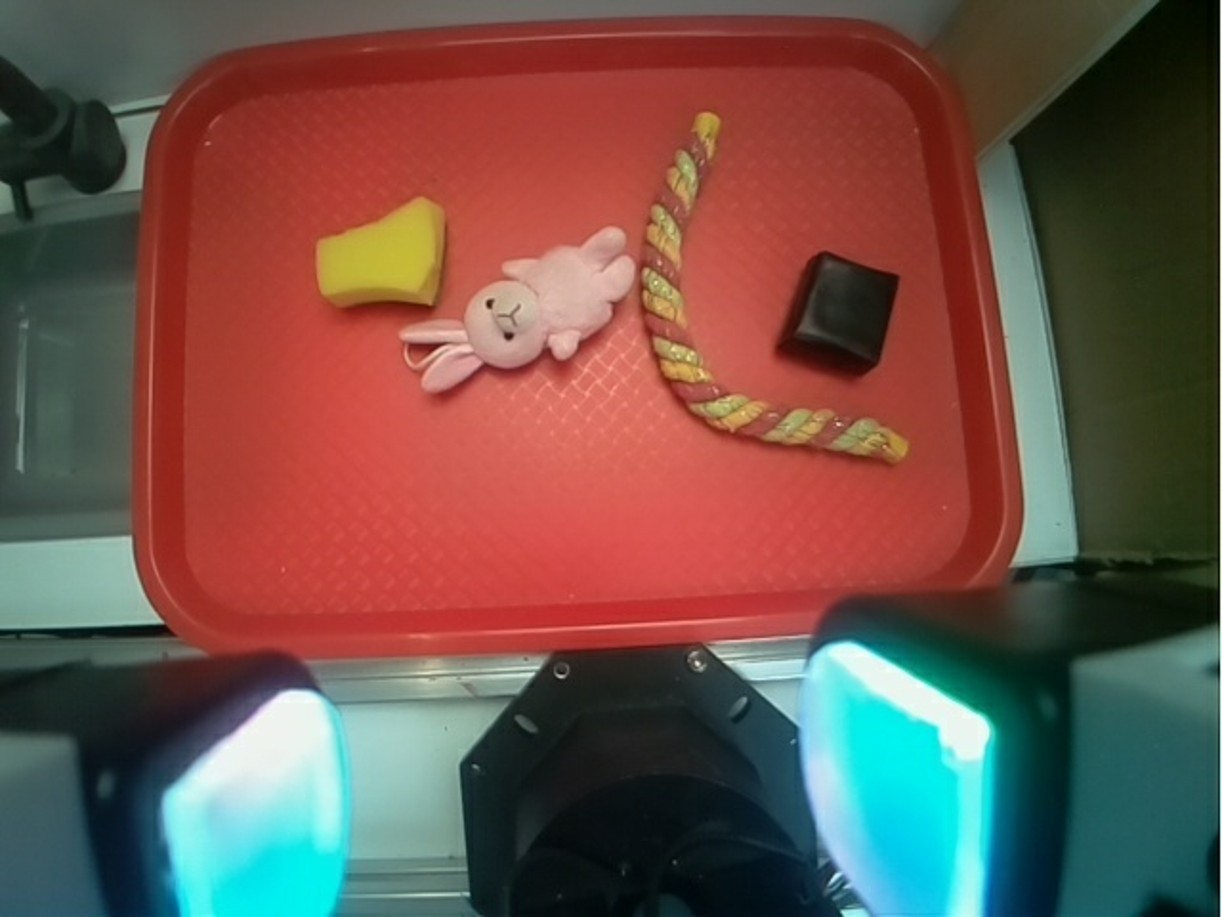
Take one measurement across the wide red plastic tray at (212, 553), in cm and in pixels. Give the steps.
Actual size ≈ 42.5 cm
Opposite edges: (137, 357), (996, 316)
Size in the image = √((996 - 137)² + (357 - 316)²) = 860 px
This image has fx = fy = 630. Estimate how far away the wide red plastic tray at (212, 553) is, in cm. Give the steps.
Depth = focal length × actual size / size in the image = 630 × 42.5 / 860 = 31.1 cm
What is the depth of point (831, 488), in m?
0.311
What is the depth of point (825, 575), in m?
0.306
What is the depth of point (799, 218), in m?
0.324
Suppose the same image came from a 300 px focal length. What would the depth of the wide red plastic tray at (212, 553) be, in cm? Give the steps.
Depth = focal length × actual size / size in the image = 300 × 42.5 / 860 = 14.8 cm
